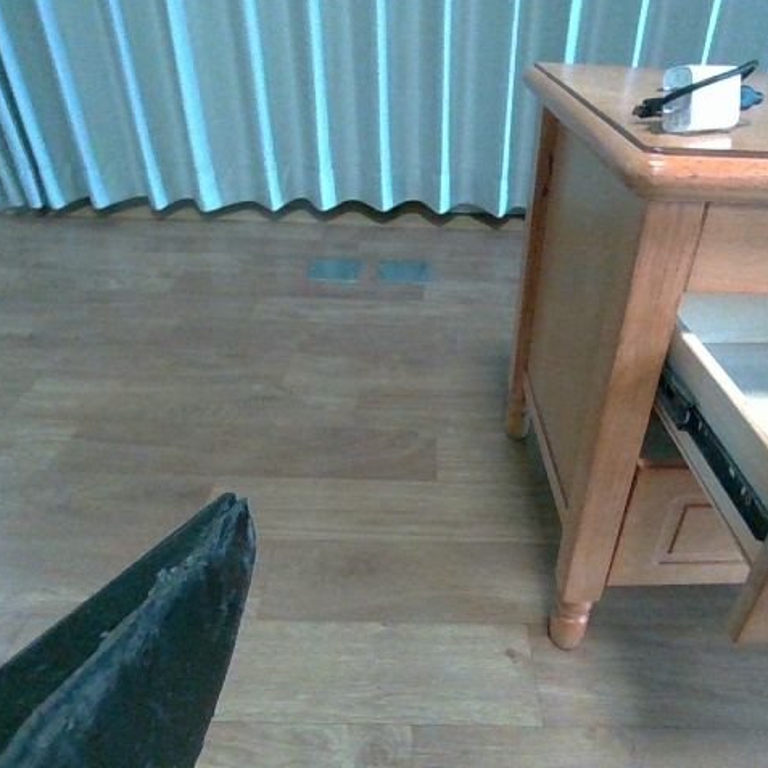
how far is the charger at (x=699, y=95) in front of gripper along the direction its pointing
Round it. about 35 cm
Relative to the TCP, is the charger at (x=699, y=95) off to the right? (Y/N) Y
